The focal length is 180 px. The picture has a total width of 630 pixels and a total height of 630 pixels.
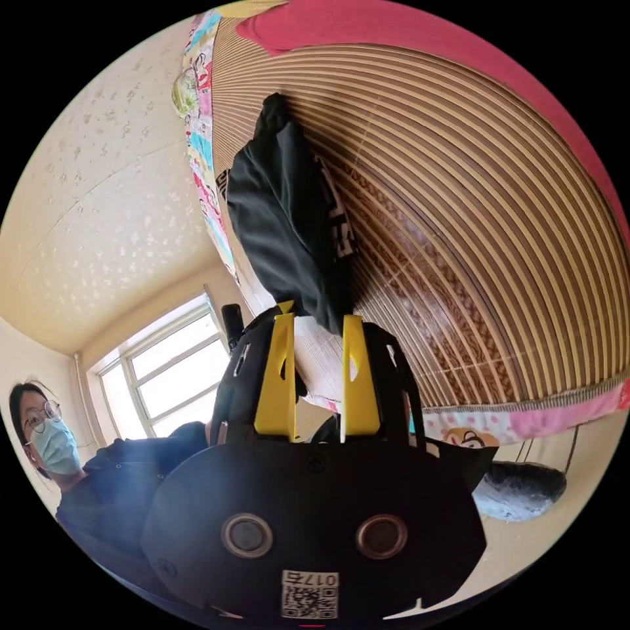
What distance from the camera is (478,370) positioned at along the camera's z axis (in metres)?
0.110

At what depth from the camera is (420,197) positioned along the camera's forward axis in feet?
0.293

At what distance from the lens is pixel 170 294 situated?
1.661 metres

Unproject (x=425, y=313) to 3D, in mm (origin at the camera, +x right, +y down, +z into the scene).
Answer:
(88, -7, 133)

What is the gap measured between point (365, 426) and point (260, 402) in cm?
4.2

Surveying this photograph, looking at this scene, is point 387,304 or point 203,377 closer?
point 387,304

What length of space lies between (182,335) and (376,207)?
234.0cm

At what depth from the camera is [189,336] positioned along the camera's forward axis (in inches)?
72.03

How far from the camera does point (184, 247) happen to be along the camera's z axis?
4.673ft

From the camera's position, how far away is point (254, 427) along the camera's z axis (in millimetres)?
60

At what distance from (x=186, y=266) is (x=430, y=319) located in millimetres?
2163

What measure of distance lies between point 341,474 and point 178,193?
5.649 ft

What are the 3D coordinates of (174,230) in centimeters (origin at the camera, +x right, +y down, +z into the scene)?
(-122.3, -79.3, 119.9)

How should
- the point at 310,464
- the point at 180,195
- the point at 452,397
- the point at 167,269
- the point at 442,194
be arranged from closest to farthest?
the point at 310,464 < the point at 442,194 < the point at 452,397 < the point at 180,195 < the point at 167,269

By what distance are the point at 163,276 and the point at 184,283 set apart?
26.0 centimetres

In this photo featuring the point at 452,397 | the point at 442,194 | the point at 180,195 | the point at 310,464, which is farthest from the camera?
the point at 180,195

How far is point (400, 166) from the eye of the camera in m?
0.086

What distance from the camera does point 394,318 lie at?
16.5 cm

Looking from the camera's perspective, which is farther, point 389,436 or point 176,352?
point 176,352

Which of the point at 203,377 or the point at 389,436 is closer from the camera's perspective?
the point at 389,436

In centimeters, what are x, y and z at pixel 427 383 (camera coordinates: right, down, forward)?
(11.7, 6.4, 16.7)

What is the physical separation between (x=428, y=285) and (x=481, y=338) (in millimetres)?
56

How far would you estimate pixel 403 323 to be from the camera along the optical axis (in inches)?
6.27
